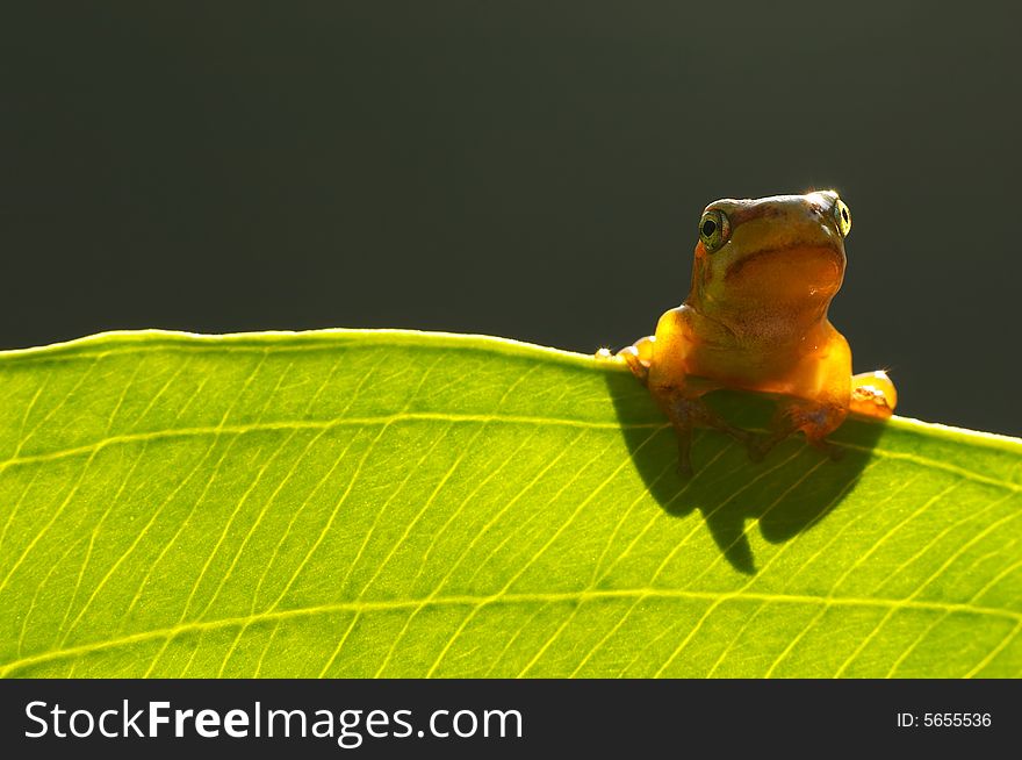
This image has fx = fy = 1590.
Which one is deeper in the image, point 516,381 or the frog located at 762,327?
My answer is the frog located at 762,327.
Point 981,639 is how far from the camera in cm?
Its depth is about 7.9cm.
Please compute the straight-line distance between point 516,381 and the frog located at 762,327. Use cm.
Approximately 3.7cm.
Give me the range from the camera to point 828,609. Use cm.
About 8.0cm from the camera.
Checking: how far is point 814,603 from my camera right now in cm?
Approximately 8.1cm.
